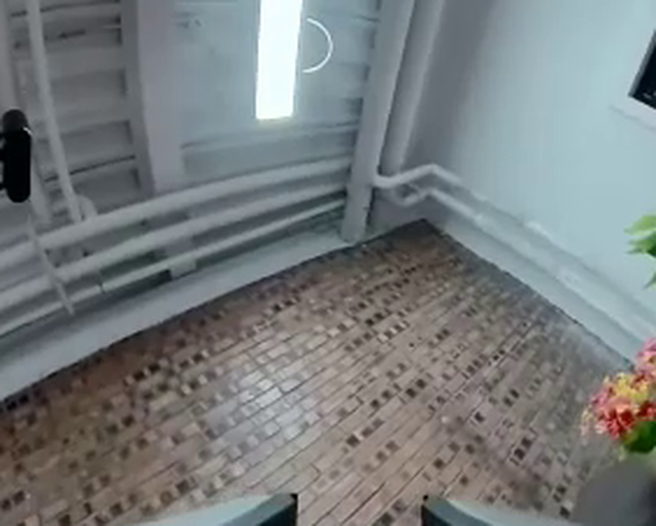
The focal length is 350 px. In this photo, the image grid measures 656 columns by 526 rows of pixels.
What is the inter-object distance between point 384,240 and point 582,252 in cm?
132.0

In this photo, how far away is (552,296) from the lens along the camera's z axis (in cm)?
215.9

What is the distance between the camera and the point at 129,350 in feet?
4.954

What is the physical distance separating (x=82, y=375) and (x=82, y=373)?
0.46 inches

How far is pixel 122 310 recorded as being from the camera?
5.623ft

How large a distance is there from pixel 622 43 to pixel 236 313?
8.423 feet

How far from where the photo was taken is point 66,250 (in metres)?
1.428

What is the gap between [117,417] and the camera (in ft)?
4.034

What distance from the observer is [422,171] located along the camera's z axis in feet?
7.526

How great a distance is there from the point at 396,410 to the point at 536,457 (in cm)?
68.4

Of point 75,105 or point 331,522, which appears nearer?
point 331,522

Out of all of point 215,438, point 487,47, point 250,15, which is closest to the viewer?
point 215,438

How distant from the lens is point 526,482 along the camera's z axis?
114.2 cm

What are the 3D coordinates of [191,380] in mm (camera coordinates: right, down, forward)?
(-601, 494, 1427)

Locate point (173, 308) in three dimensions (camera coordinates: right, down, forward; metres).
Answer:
(-0.808, 0.219, 1.757)

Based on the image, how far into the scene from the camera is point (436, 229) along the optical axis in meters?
2.777

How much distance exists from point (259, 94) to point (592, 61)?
5.940 ft

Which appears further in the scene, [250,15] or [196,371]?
[250,15]

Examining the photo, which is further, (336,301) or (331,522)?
(336,301)

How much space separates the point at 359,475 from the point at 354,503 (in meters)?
0.111

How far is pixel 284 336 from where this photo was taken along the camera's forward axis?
169.1cm

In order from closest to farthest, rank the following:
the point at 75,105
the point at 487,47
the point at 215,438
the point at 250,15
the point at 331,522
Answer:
1. the point at 331,522
2. the point at 215,438
3. the point at 75,105
4. the point at 250,15
5. the point at 487,47

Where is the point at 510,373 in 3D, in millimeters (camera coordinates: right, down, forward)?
(960, 562, 1625)
